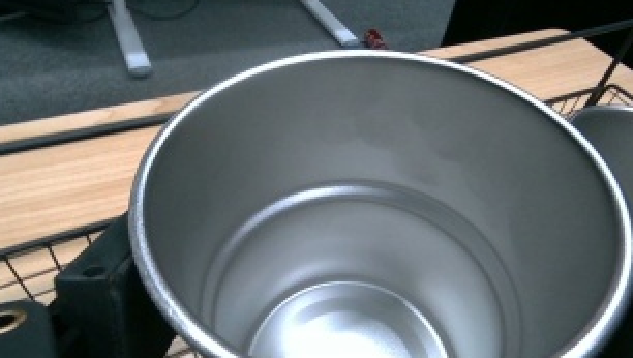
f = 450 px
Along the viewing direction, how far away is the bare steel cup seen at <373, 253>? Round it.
5 inches
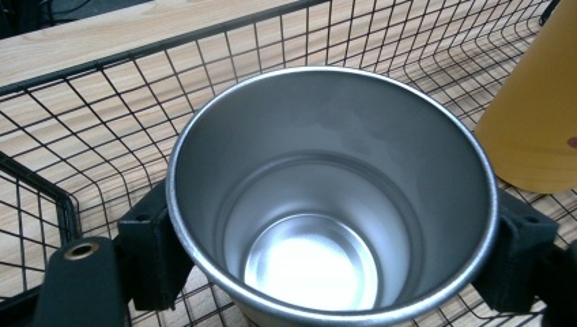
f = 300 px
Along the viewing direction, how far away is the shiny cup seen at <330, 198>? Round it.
5 inches
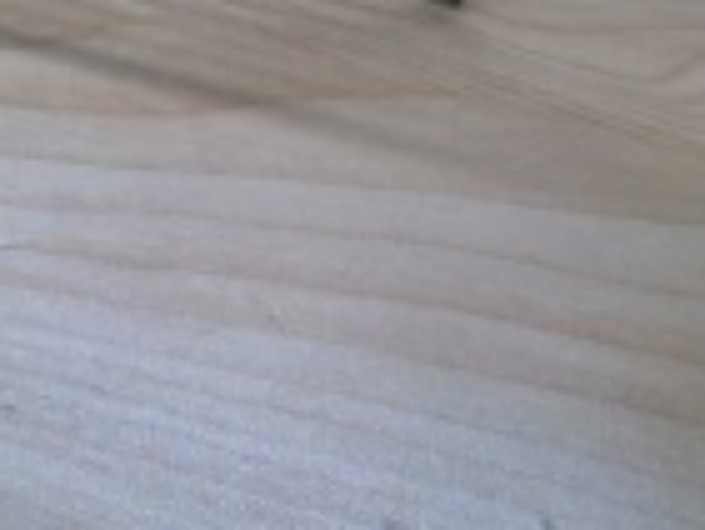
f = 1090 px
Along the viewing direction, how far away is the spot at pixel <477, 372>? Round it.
6 inches
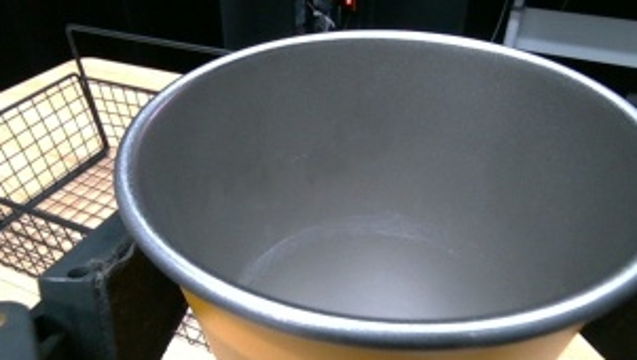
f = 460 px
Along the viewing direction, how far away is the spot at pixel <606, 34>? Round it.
59 inches
